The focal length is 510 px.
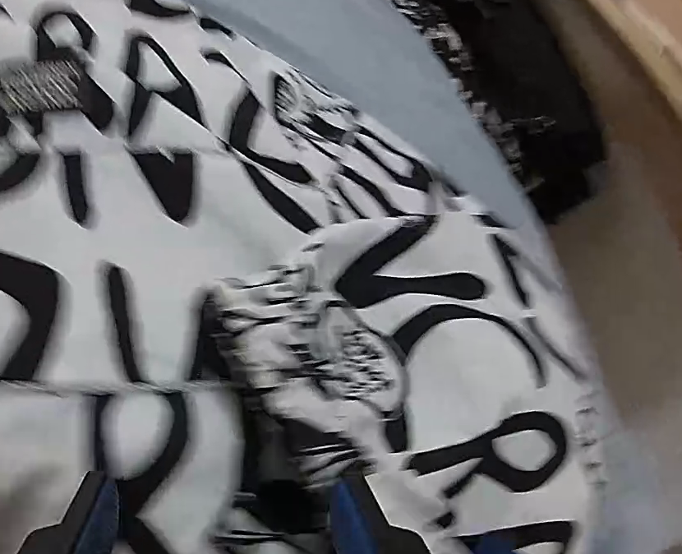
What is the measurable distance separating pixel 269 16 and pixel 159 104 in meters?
0.192

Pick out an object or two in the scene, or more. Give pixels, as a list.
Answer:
- wooden shelf [673, 48]

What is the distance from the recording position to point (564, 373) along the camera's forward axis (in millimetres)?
243

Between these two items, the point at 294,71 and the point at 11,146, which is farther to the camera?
the point at 294,71

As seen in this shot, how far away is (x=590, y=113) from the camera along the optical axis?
0.827 m

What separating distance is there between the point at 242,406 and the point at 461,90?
0.757m

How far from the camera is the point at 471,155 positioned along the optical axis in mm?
478

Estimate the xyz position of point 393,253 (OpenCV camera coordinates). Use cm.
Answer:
(2.4, -1.1, 23.0)

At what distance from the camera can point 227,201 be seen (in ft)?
0.710

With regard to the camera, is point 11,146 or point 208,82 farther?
point 208,82

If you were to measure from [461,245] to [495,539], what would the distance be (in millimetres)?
142

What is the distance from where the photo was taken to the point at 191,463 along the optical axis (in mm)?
155

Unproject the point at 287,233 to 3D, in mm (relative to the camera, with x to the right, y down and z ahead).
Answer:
(-24, -20, 228)

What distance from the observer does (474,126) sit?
541mm

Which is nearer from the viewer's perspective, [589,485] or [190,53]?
[589,485]

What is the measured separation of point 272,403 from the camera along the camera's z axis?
0.565 ft

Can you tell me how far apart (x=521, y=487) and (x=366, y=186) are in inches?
7.21

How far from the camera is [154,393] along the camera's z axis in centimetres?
15.9
